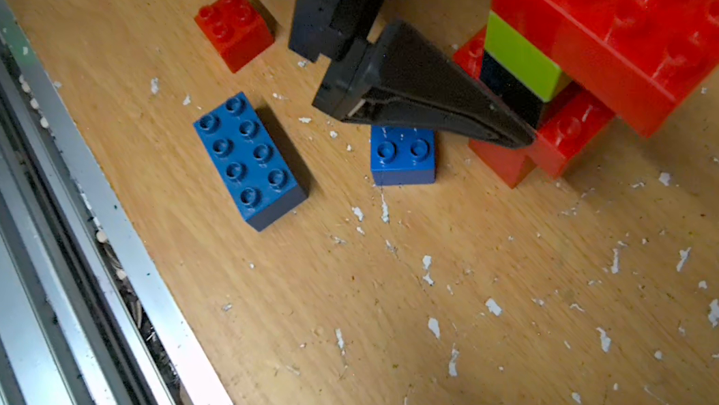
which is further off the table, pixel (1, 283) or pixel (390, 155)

pixel (390, 155)

